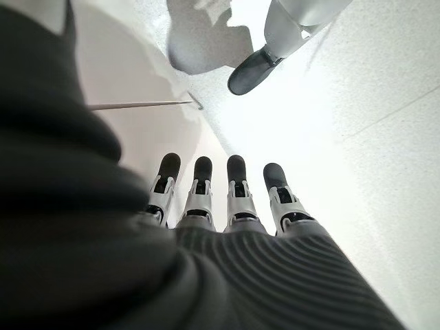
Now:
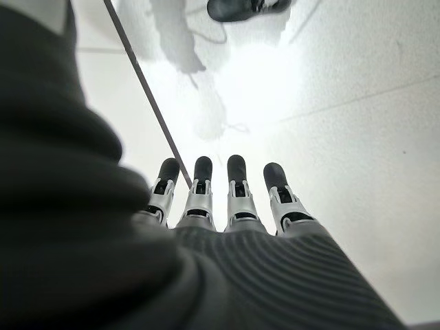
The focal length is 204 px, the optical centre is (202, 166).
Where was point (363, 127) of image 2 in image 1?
[435, 119]
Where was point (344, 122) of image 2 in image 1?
[414, 118]
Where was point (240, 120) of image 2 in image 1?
[298, 141]
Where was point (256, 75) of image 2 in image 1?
[308, 92]
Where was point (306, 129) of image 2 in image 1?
[374, 134]
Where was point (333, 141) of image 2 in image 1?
[407, 141]
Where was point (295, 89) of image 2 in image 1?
[353, 97]
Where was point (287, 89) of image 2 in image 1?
[344, 99]
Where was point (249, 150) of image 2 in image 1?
[314, 170]
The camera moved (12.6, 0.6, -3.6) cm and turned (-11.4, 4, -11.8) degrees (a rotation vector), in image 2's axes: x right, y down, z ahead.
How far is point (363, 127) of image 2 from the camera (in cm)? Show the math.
Same point in image 1: (435, 119)
Lens distortion: too large to triangulate
Depth ≈ 51.7 cm
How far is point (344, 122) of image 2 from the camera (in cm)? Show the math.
Same point in image 1: (414, 118)
Lens distortion: too large to triangulate
Depth ≈ 52.1 cm
